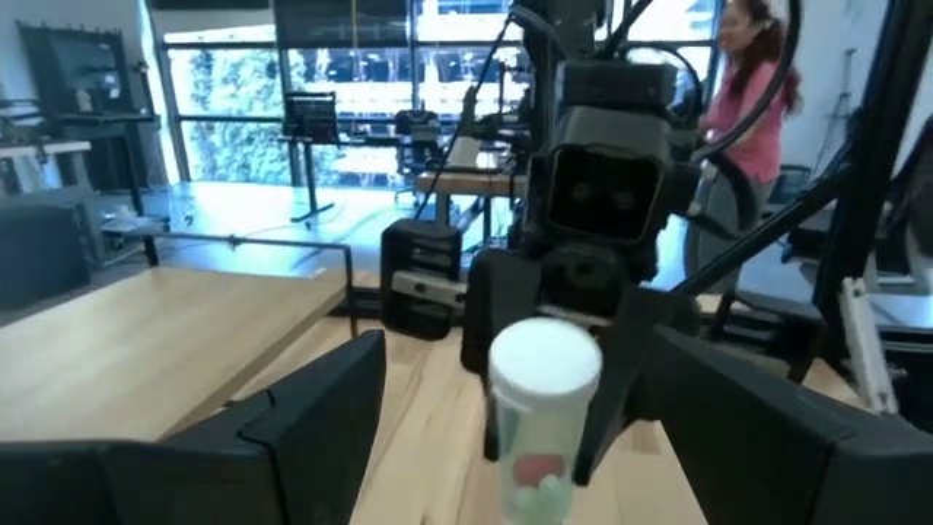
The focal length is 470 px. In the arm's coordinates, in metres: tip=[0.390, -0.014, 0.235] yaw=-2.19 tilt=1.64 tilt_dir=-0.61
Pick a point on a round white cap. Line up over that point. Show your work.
Round white cap: pixel (545, 356)
Going straight down, the gripper lands at: (513, 367)
Offset right in the image ≈ 0.007 m
Offset up in the image ≈ 0.002 m
Image right, in the arm's axes = (cos(yaw), sin(yaw)) = (cos(-2.19), sin(-2.19)) = (-0.580, -0.814)
Image up, in the arm's axes = (-sin(yaw), cos(yaw)) = (0.814, -0.580)
Move = offset right × image right + offset up × image up = 0.007 × (-0.580, -0.814) + 0.002 × (0.814, -0.580) = (-0.002, -0.007) m
Goal = tip + move = (0.390, -0.014) + (-0.002, -0.007) = (0.388, -0.021) m
Distance to move = √((-0.002)² + (-0.007)²) = 0.007 m
Lined up to begin with (within 0.02 m)? 0.007 < 0.02, so yes
